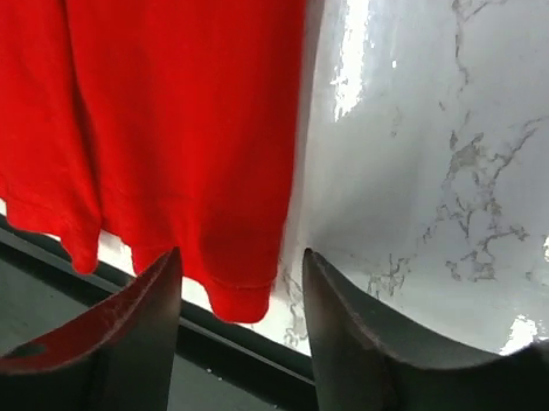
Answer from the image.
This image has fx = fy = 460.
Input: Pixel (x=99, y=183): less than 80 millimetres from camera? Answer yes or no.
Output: no
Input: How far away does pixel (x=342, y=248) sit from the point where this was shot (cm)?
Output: It's roughly 14.5 centimetres from the lens.
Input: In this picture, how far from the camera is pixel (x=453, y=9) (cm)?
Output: Estimated at 10.1 centimetres.
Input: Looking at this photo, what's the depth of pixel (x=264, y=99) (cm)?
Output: Estimated at 12.6 centimetres.
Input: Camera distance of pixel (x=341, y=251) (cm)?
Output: Looks like 14.6 centimetres.
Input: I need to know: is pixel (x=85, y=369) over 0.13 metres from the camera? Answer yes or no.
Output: no
